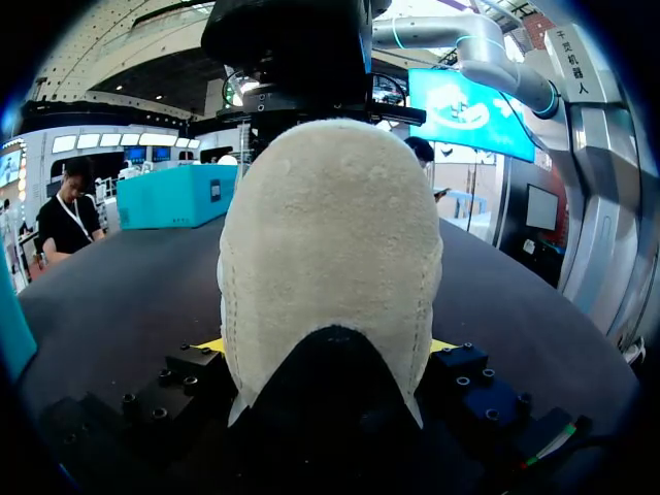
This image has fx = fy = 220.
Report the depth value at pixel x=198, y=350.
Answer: That's 6.9 cm.
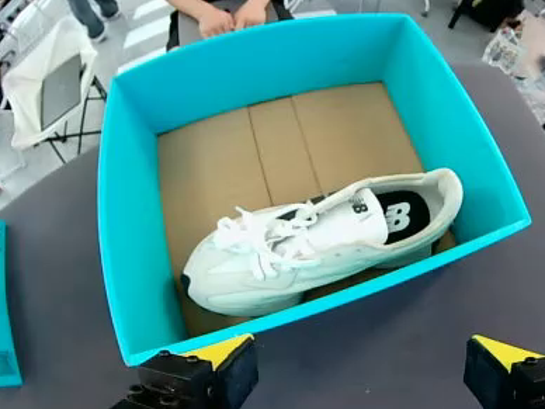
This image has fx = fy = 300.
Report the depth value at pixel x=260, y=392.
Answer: That's 29.2 cm.
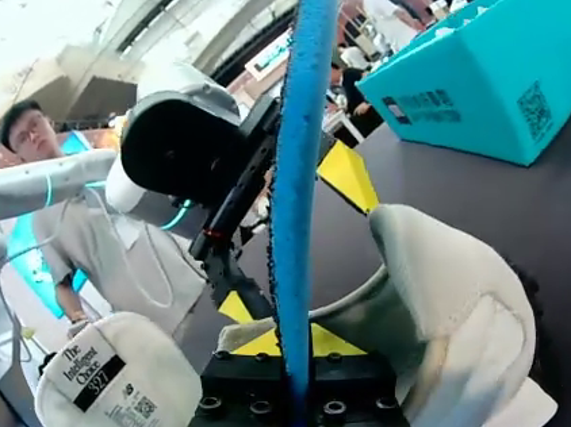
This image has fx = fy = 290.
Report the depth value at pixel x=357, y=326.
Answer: That's 11.9 cm.
